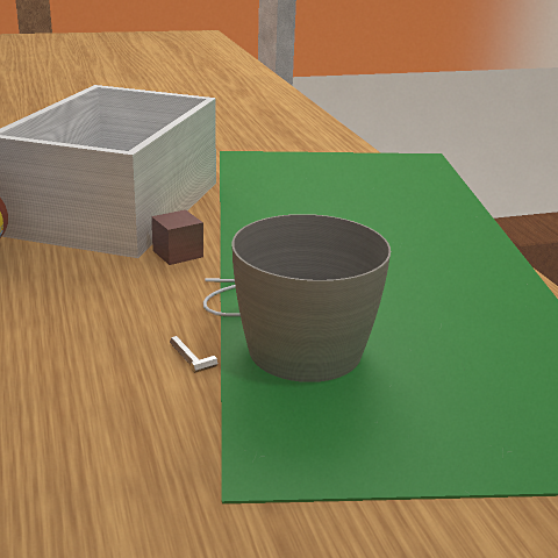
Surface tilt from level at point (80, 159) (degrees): 90
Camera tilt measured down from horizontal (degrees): 27
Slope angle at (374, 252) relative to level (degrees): 85
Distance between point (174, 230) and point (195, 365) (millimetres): 186
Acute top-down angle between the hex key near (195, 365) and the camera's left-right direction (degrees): 58
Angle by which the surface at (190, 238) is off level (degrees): 90
